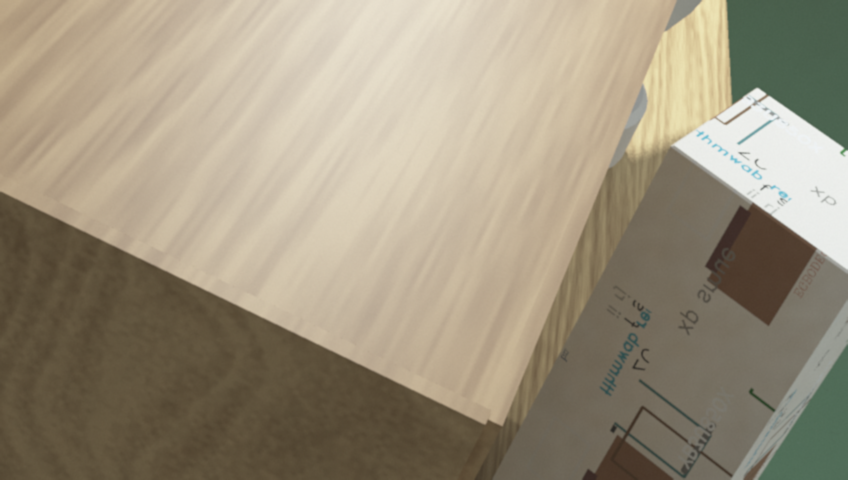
farther from camera: the spot at pixel (747, 369) than the spot at pixel (197, 313)? (yes/no) -> Yes.
Checking: how far is the spot at pixel (662, 457) from my camera right now, in cm? A rough figure will do. -> That's 68 cm.
Estimate the distance from the camera to the spot at pixel (277, 192). [cm] A rough figure will do. -> The spot at pixel (277, 192) sits about 44 cm away.
Depth to the spot at pixel (476, 179), please. [cm] A rough figure will do. -> 47 cm from the camera.
Taking depth into account, what's the distance between the spot at pixel (145, 17) and the spot at pixel (476, 179), in cm? A rough figure will do. -> roughly 9 cm
what is distance of the spot at pixel (586, 36) to the camera
[cm] A rough figure will do. -> Its depth is about 55 cm.
If I'm looking through this camera, how far away is the spot at pixel (145, 17), in cm? A rough figure will do. -> Around 48 cm.
Please determine how far apart the spot at pixel (586, 36) and the spot at pixel (747, 369) are. [cm] A rough figure will do. -> About 15 cm.
